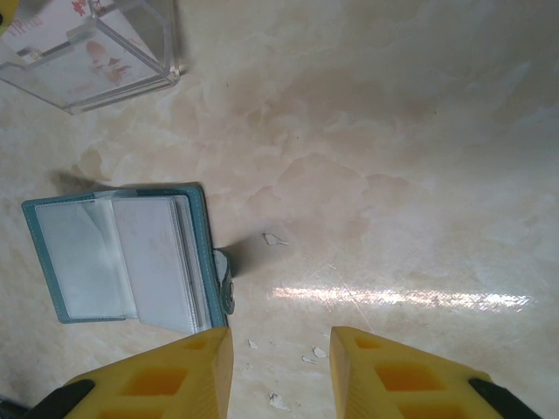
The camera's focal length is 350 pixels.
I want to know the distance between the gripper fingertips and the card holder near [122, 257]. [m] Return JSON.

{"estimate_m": 0.20}

